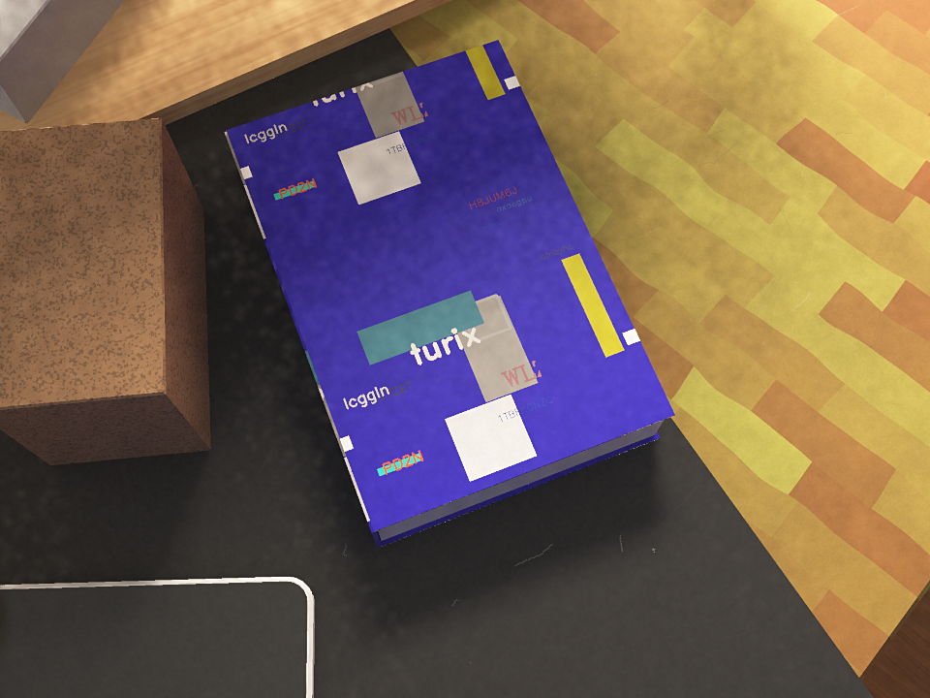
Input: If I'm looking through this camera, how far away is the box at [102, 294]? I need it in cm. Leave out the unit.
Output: 40.5
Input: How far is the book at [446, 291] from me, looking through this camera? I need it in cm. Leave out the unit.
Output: 45.4
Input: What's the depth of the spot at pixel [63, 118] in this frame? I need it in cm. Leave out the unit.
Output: 50.4
